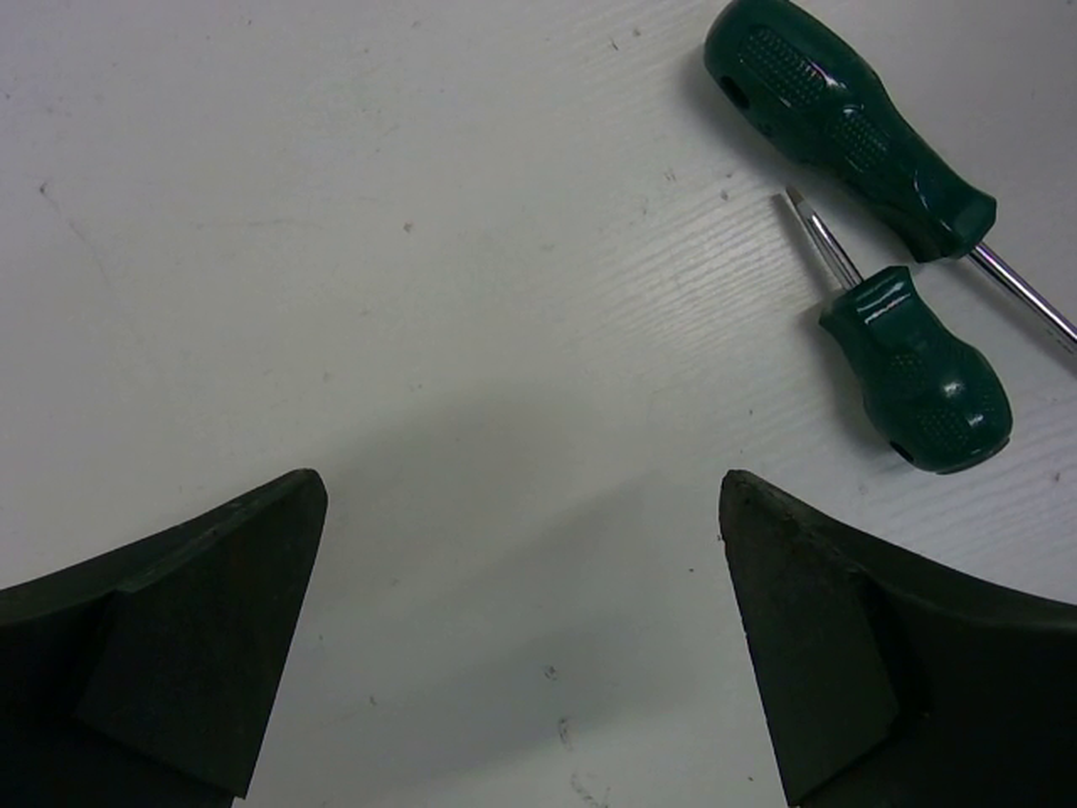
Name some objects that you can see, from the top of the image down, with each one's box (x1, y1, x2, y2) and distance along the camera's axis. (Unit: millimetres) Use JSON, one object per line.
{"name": "green screwdriver", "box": [705, 0, 1077, 354], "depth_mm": 174}
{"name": "green screwdriver", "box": [788, 189, 1013, 475], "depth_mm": 177}

